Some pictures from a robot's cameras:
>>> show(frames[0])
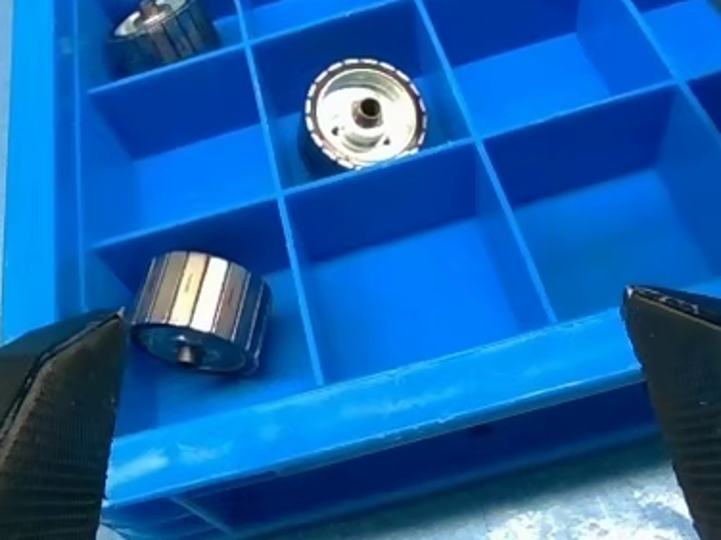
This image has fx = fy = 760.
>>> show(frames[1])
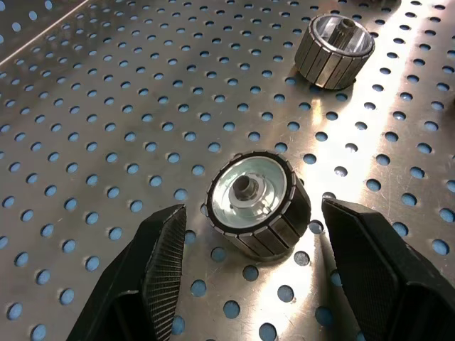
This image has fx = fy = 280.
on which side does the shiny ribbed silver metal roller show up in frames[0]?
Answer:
left
